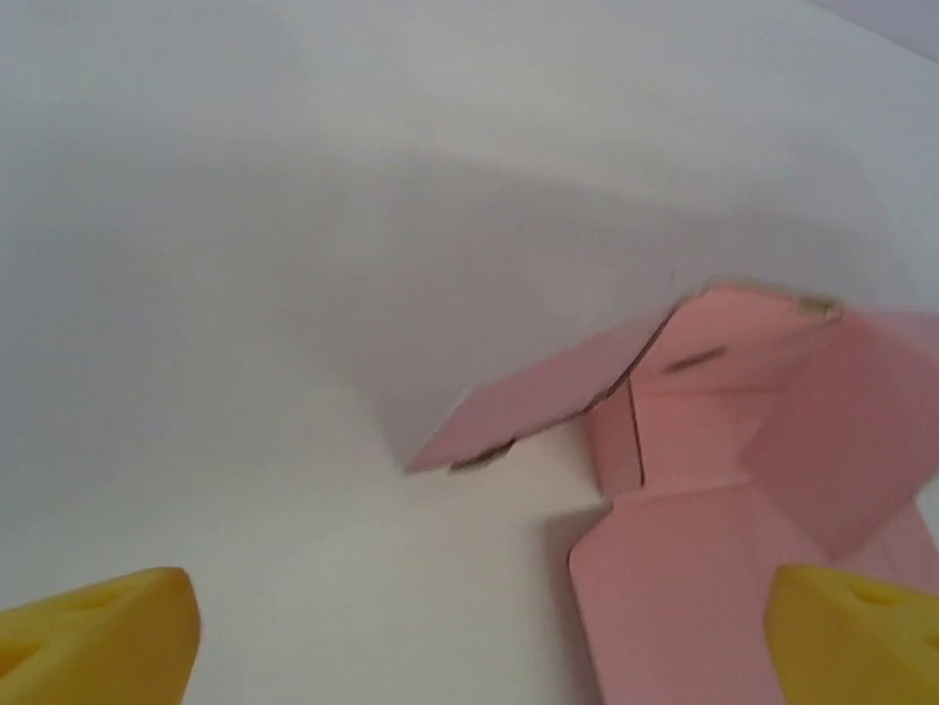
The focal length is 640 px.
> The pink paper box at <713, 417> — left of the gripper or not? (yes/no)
No
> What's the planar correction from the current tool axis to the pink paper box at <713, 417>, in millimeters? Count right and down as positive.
[89, 60]
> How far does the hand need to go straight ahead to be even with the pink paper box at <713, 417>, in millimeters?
150
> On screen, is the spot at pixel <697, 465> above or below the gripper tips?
Above
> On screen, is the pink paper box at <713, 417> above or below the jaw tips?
Above
